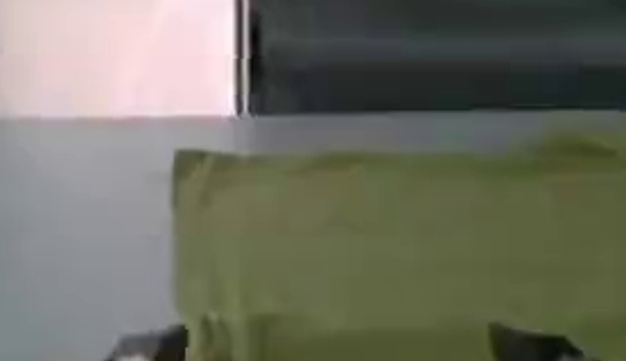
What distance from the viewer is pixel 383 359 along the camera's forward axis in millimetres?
314

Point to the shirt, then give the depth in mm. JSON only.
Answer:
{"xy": [588, 265], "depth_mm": 391}

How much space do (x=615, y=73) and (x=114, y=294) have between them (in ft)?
4.67

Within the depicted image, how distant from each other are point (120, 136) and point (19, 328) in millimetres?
246

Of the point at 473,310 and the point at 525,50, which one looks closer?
the point at 473,310

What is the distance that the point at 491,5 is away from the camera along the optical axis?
1.38 metres

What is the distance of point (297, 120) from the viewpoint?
0.59 metres

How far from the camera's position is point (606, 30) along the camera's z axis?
124.5 cm

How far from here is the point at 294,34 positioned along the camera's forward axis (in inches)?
45.66

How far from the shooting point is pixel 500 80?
1526 mm

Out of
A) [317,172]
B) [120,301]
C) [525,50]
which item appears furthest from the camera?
[525,50]

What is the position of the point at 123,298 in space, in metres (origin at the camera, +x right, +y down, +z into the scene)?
(-0.089, 0.056, 0.351)

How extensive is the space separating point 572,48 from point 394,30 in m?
0.28

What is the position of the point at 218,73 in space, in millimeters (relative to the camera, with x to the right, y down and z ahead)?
(-218, -246, 1699)

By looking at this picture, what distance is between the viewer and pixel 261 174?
1.605ft

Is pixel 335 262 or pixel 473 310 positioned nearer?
pixel 473 310

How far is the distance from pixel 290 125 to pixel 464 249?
21.9 centimetres

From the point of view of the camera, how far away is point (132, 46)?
1669mm
